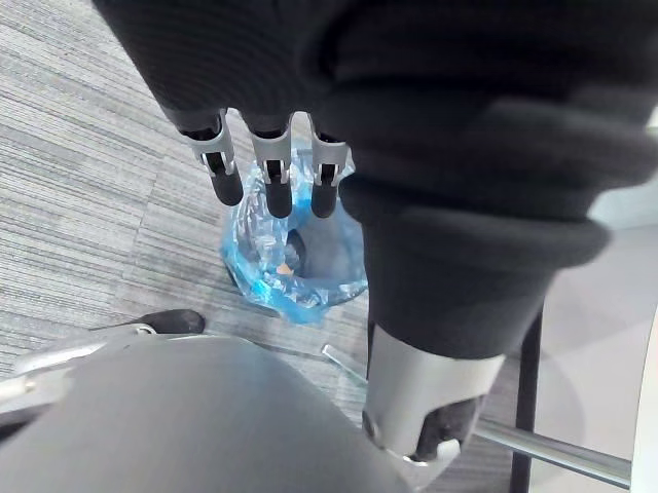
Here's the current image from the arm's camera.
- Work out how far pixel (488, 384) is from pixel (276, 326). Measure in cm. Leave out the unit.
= 55.2
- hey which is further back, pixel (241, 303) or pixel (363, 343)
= pixel (363, 343)
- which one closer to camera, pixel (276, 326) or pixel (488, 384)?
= pixel (488, 384)
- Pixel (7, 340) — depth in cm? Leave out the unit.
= 42.3
